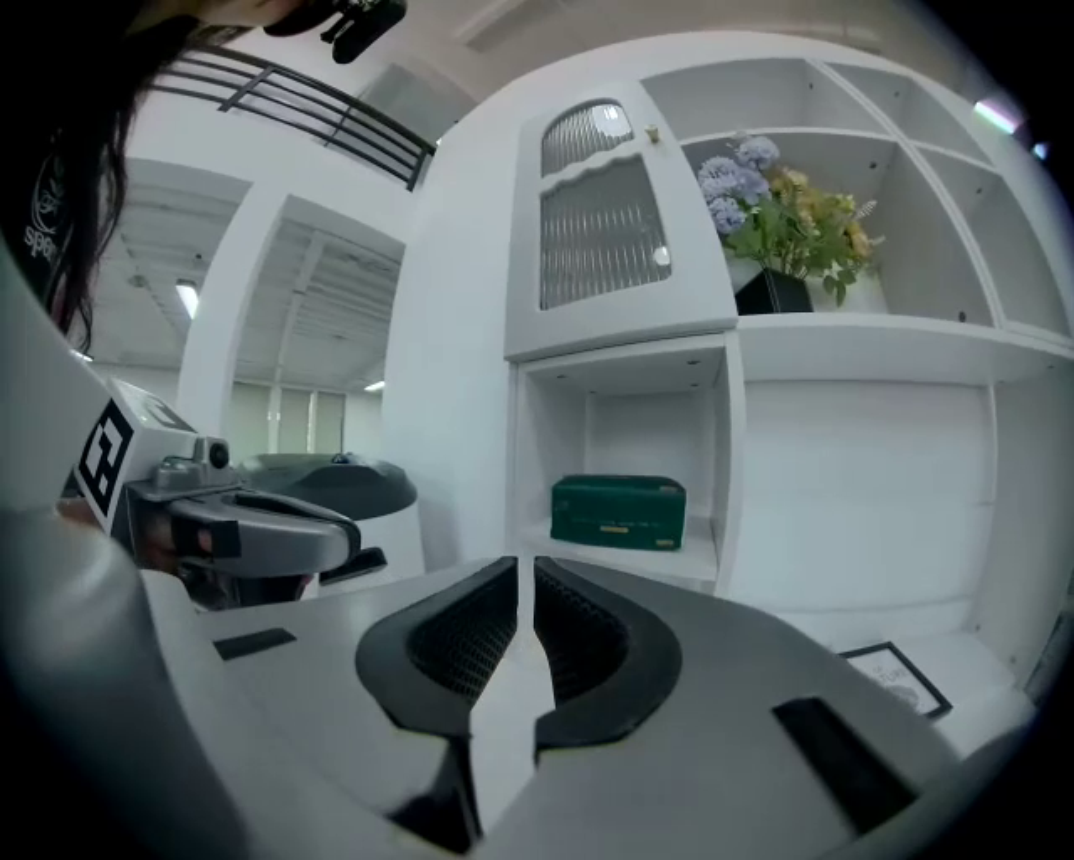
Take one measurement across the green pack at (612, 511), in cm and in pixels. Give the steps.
Real size ≈ 15.8 cm
Endpoints: (551, 509), (686, 515)
Apparent size = √((686 - 551)² + (515 - 509)²) = 135 px
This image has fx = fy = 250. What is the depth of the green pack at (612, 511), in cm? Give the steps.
Depth = focal length · real size / apparent size = 250 · 15.8 / 135 = 29.3 cm
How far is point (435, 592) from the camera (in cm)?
7.2
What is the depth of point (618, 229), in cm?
27.9
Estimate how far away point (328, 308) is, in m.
2.133
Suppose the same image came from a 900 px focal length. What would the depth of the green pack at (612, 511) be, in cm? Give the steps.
Depth = focal length · real size / apparent size = 900 · 15.8 / 135 = 105.3 cm
